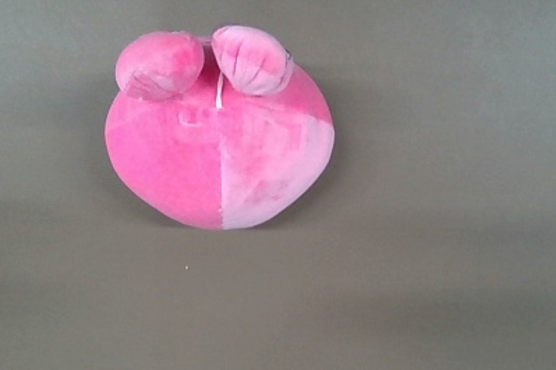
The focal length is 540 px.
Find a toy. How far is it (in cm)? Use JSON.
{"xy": [220, 134], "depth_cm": 37.5}
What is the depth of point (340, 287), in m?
0.548
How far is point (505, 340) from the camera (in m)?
0.561
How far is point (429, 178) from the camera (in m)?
0.523
